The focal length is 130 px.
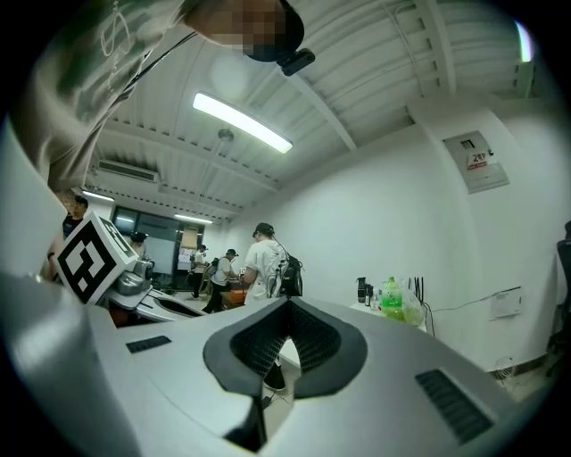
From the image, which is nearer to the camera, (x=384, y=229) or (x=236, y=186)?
(x=384, y=229)

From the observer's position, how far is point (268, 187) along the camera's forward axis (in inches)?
108.10

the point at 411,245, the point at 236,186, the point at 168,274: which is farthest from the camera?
the point at 168,274

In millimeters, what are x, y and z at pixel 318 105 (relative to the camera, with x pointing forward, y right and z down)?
(1139, 330, -1345)

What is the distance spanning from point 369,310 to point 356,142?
2.09 metres

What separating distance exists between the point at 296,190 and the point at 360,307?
2.05m

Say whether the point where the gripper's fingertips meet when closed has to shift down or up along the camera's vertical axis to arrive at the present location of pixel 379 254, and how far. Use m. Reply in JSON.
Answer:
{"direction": "down", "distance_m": 0.209}

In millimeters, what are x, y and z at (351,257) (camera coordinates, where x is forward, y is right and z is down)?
(1463, 735, 322)

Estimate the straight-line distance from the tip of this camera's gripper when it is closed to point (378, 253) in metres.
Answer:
1.50

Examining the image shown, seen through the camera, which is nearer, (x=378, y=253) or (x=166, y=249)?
(x=378, y=253)

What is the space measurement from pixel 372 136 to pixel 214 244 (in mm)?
5215

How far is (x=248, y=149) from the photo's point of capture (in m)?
1.98

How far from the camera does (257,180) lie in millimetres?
2546

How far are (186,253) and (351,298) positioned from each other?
500.5 cm

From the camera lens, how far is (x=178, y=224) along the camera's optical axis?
3.94 meters

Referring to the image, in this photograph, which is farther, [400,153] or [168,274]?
[168,274]

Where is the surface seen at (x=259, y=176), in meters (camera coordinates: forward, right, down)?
(2.571, -0.588, -1.074)

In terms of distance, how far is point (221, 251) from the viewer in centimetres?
449.4

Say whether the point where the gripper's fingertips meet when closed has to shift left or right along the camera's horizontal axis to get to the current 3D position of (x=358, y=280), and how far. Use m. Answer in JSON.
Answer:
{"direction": "right", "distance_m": 0.715}

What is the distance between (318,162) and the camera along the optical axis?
2.16 meters

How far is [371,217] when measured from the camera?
4.509 ft

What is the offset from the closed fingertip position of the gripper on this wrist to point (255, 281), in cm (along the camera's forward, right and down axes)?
(99.2, -27.5, 39.2)

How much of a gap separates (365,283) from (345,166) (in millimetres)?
1541

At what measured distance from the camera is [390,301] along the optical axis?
540 millimetres

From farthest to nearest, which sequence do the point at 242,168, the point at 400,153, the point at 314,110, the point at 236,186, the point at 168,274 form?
the point at 168,274, the point at 236,186, the point at 242,168, the point at 314,110, the point at 400,153

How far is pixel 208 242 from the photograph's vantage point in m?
4.39

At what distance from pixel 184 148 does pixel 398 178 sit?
3.00 meters
